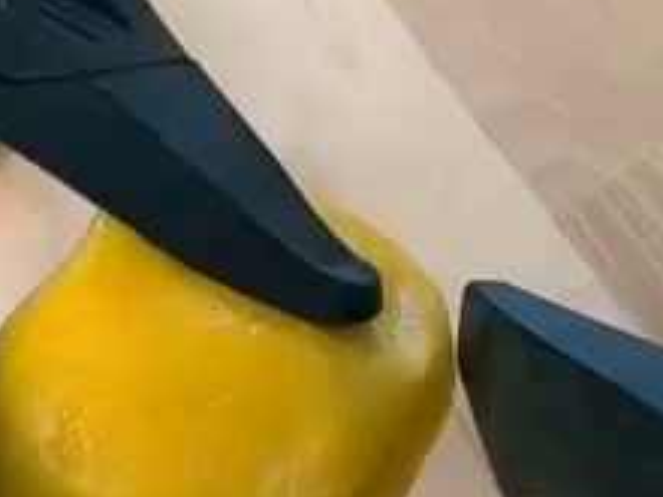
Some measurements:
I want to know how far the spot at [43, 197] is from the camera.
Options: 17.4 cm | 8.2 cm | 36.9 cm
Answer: 36.9 cm
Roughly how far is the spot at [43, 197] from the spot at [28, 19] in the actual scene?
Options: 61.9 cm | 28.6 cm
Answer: 28.6 cm
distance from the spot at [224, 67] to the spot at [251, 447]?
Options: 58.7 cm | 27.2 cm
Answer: 27.2 cm
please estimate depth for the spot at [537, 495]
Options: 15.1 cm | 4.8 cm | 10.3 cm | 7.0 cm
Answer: 10.3 cm
